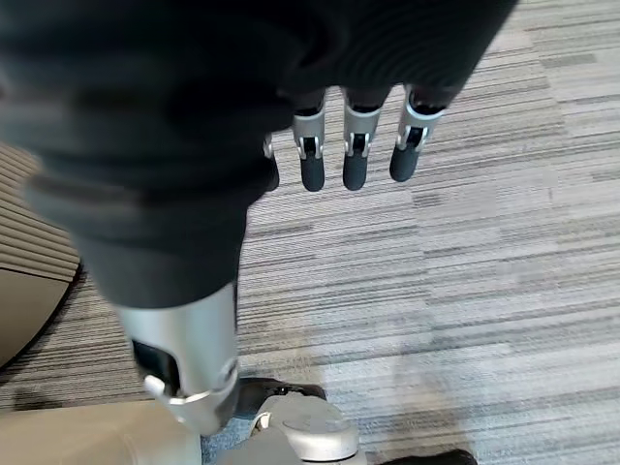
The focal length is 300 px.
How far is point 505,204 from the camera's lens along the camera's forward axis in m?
0.62

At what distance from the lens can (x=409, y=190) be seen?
64.5 centimetres

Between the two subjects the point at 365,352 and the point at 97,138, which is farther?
the point at 365,352

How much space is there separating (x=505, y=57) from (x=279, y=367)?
0.87 metres

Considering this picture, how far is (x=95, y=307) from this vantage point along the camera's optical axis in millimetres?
630

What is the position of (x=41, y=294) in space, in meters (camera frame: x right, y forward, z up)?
(-0.472, 0.568, -0.086)

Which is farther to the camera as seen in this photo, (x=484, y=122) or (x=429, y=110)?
(x=484, y=122)

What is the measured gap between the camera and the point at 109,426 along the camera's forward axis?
0.37m

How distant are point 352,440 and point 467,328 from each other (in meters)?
0.36

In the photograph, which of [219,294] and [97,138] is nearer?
[97,138]

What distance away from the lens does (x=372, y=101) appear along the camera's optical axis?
10.6 centimetres

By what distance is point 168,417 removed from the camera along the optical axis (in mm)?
455

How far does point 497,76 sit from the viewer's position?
0.71m

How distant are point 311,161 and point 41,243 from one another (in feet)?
2.03

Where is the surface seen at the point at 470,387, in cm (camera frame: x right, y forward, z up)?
(30.7, 53.8, -24.5)

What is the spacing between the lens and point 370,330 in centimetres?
57.2

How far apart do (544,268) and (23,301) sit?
0.96 meters
